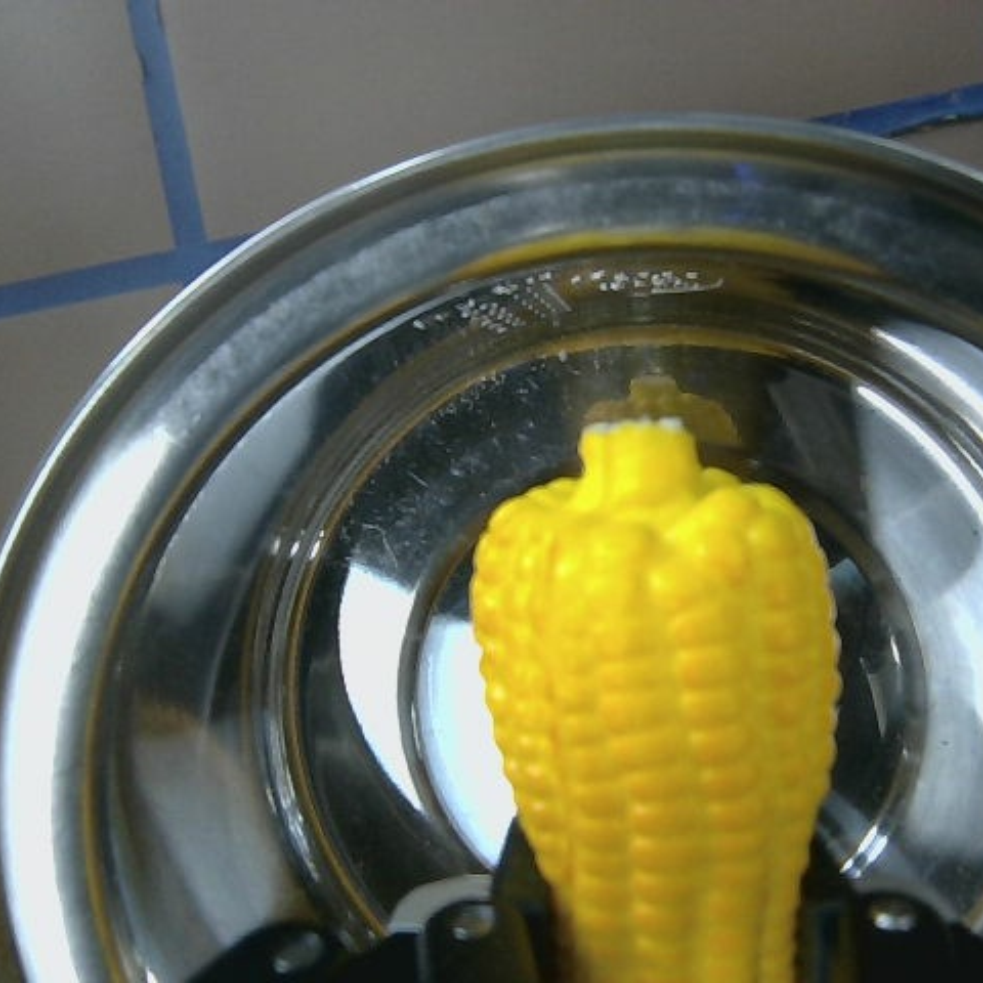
how far away is the corn at column 652, row 603 from the camera in this shot
Use inches.
4.9
Compute the lateral displacement of the corn at column 652, row 603 from the center of the fingertips. Use inches. Use signs: + is right.
-0.1
Looking through the gripper camera, what's the vertical distance between the gripper's aim line and the corn at column 652, row 603? Use inches. Count up as positive.
1.8
